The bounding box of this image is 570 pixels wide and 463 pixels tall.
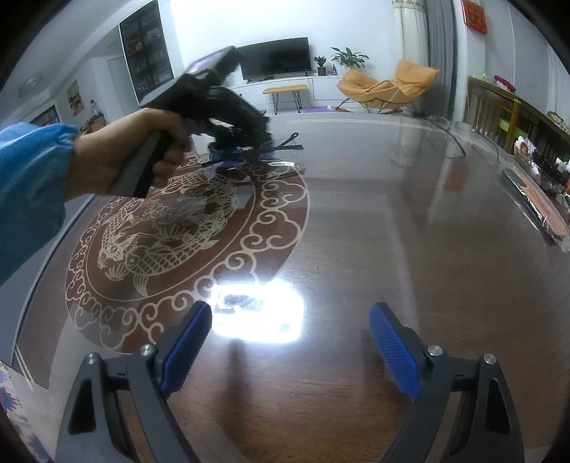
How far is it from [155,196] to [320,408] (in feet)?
1.17

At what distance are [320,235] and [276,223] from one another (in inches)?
1.81

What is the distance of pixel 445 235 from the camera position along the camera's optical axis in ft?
0.53

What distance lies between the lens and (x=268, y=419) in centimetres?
10.0

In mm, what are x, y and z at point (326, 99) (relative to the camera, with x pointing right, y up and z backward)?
(498, 1848, -2302)

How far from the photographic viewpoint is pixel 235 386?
0.383 ft

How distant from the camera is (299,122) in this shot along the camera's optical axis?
1.354 feet

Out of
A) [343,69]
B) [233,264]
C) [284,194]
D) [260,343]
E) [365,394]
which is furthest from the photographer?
[343,69]

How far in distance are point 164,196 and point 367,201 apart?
28.7 cm

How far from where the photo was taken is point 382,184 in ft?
0.74

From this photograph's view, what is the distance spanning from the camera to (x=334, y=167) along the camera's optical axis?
26.1 cm

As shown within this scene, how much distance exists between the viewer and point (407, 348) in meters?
0.07

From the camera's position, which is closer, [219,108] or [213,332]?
[213,332]

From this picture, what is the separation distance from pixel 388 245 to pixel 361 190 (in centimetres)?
8.0

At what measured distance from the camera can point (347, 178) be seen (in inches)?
9.50

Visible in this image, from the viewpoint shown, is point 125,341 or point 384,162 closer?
point 125,341

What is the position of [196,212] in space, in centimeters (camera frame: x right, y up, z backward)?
(-11.0, 3.9, -24.6)

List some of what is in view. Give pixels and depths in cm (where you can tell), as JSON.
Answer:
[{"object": "plastic-wrapped tray", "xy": [538, 199]}, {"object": "table", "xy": [410, 267], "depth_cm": 15.1}]
